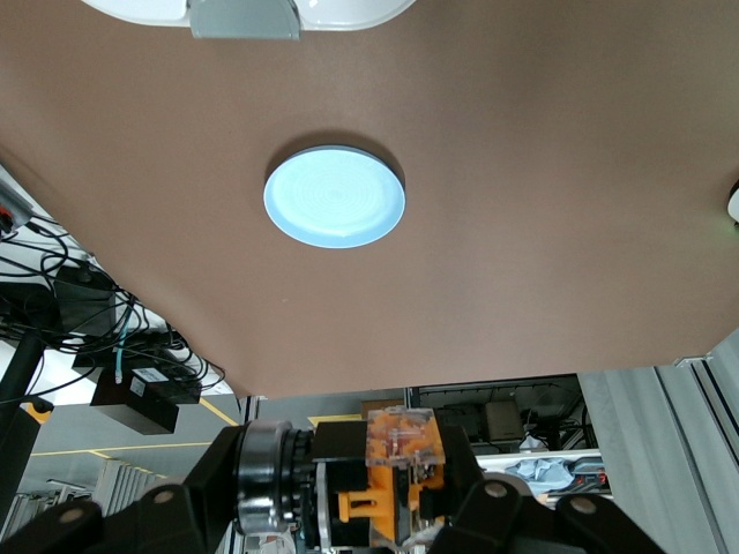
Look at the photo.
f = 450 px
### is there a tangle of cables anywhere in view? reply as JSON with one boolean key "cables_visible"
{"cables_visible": true}

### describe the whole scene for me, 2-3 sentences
A brown surface fills most of the view, with a pale blue round disc on it and a partly visible white object with a grey piece at the top edge. Black mechanical parts with an orange, partly see-through component sit along the bottom. Black boxes and tangled cables are at the left, and grey panels and a cluttered storage area are at the lower right.

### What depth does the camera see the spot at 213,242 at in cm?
68.8 centimeters

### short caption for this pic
Pale blue disc on a brown surface, wrist camera view

